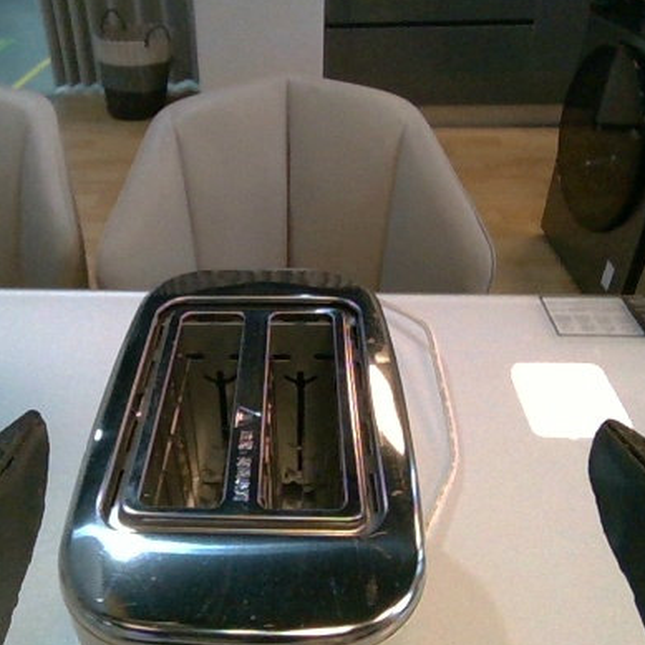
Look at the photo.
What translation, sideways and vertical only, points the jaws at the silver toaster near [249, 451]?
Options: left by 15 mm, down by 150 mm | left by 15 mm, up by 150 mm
left by 15 mm, down by 150 mm
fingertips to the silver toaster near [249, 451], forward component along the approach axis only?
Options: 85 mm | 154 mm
154 mm
